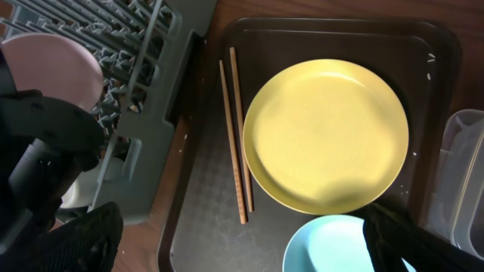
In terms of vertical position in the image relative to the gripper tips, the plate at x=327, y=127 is further up.
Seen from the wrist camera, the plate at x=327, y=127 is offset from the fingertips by 10.7 cm to the right.
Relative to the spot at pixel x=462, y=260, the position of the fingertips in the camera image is higher.
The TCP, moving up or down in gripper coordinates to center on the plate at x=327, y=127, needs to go 4.7 cm down.
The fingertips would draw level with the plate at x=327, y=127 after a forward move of 21.0 cm.
